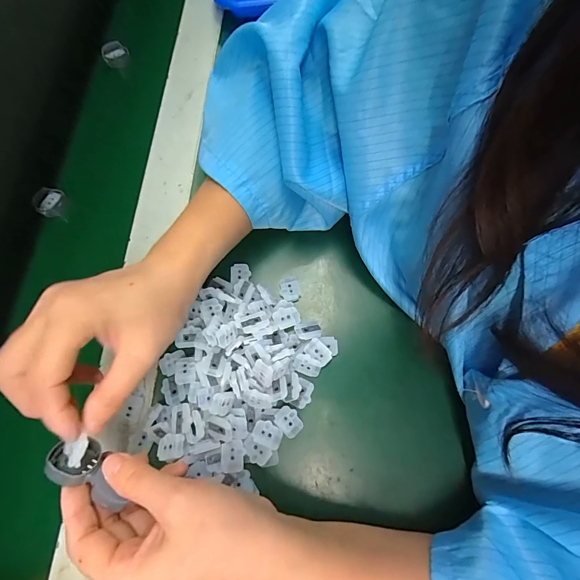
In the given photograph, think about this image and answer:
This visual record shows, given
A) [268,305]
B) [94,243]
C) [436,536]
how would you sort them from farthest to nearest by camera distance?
[94,243], [268,305], [436,536]

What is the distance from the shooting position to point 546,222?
0.167 metres

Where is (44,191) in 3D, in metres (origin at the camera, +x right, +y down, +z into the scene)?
(-0.246, -0.099, 0.346)

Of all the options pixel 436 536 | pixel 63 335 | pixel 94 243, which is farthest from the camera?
pixel 94 243

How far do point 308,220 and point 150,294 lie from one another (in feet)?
0.528

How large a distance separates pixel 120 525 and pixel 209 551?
0.246ft

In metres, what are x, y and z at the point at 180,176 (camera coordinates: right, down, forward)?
(-0.108, -0.112, 0.341)

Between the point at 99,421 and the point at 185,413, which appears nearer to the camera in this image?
the point at 99,421

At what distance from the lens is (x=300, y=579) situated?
0.176m

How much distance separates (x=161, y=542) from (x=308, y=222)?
25.1cm

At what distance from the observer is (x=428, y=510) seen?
0.242m

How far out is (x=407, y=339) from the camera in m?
0.285

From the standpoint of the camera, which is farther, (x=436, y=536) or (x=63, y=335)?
(x=436, y=536)

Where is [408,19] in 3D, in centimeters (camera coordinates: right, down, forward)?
(6.7, -15.3, 19.6)

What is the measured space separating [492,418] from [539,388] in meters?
0.040

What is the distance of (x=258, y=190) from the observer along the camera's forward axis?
0.259 metres

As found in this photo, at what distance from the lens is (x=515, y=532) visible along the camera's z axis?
206 mm

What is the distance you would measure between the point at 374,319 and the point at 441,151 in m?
0.137

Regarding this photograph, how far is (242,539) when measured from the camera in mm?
179

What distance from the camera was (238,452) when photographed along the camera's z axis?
9.81 inches

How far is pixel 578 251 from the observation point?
17.0 cm

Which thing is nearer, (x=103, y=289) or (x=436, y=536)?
(x=103, y=289)

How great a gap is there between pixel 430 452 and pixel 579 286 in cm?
15.7
